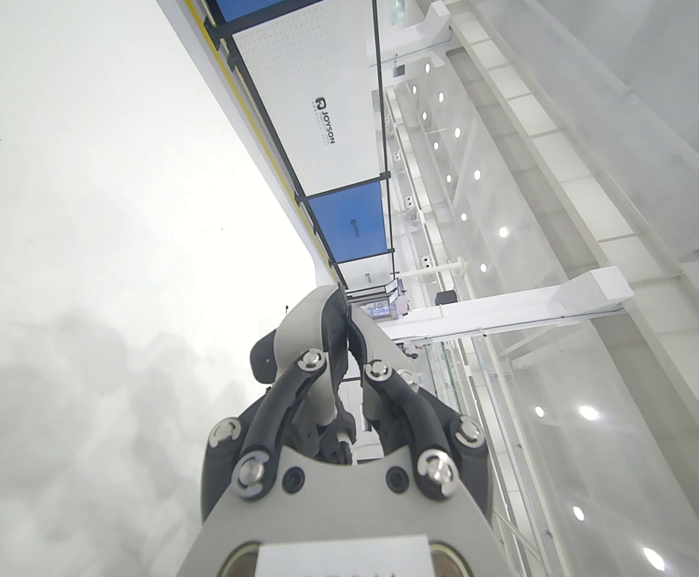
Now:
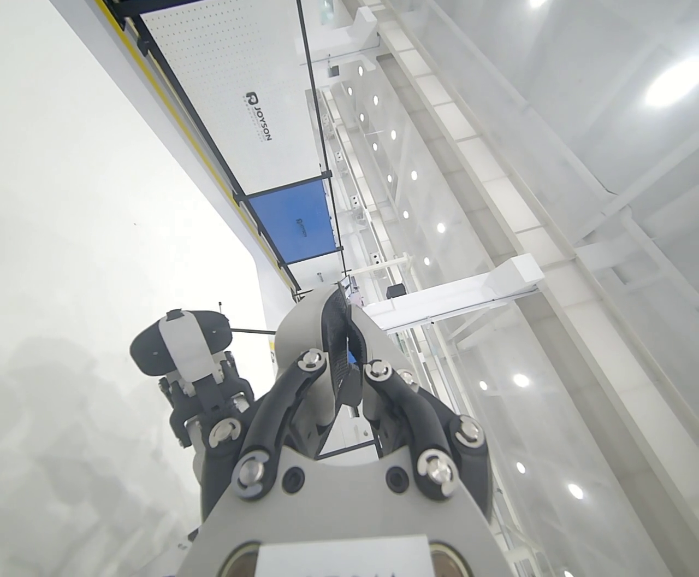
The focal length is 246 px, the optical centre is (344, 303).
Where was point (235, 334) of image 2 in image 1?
hidden
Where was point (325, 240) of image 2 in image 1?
[376, 241]
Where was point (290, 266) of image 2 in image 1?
[340, 266]
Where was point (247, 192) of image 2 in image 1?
[307, 193]
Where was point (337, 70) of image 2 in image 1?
[403, 69]
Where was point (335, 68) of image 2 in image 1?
[401, 67]
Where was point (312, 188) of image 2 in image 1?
[369, 189]
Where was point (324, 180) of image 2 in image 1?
[382, 181]
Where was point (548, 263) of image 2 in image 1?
[640, 279]
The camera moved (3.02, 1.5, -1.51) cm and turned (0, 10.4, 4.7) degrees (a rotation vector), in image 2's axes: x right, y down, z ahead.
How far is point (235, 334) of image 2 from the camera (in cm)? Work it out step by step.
Match in image 1: hidden, so can't triangulate
Depth by eye ≈ 53.2 cm
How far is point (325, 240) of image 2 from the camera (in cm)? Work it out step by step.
Match in image 1: (376, 241)
Lens distortion: small
Without the rotation = (376, 241) rotated by (0, -10.4, -4.7) degrees = (326, 241)
Disparity in x = 326 - 325 = 1 px, too small to triangulate
Depth by eye ≈ 306.2 cm
